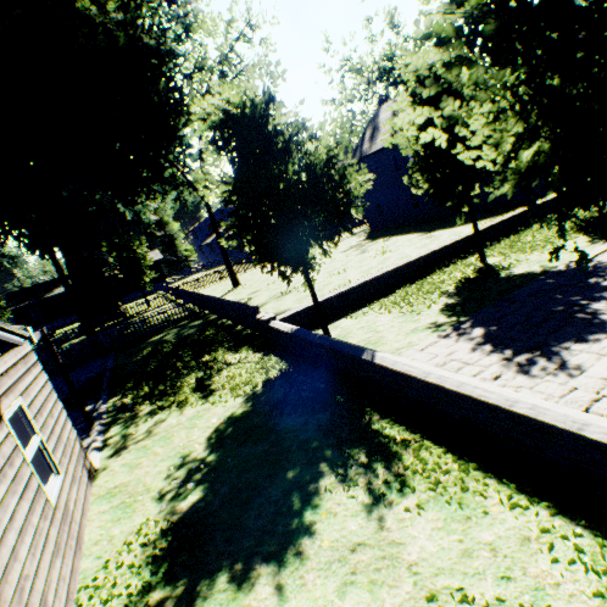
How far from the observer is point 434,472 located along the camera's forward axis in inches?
211

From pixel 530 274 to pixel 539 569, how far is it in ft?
32.2

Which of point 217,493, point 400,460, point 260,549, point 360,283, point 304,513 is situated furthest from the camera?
point 360,283

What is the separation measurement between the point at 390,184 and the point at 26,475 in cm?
3474

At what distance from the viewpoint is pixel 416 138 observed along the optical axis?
1359 centimetres

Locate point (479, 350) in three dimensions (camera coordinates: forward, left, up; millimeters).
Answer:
(8257, -3721, -989)

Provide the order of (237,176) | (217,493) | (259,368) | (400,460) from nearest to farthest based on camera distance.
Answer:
(400,460)
(217,493)
(237,176)
(259,368)

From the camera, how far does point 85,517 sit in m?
6.92

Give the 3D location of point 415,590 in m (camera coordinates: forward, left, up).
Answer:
(3.91, -1.12, -2.89)

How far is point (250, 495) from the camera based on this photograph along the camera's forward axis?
20.2 ft

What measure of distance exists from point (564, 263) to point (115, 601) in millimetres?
13170

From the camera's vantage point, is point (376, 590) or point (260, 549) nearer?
point (376, 590)

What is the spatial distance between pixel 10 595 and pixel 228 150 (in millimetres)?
9610

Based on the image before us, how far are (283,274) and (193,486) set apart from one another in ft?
21.0

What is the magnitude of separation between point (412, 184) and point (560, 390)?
981 centimetres

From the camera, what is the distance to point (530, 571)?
3737 mm

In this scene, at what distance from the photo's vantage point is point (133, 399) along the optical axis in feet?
41.2

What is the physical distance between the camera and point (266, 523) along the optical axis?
547 cm

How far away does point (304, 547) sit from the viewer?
191 inches

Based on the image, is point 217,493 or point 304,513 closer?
point 304,513

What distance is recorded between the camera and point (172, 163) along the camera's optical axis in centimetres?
2947

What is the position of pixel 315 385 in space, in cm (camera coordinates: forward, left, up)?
(915, -27, -193)

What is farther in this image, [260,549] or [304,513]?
[304,513]
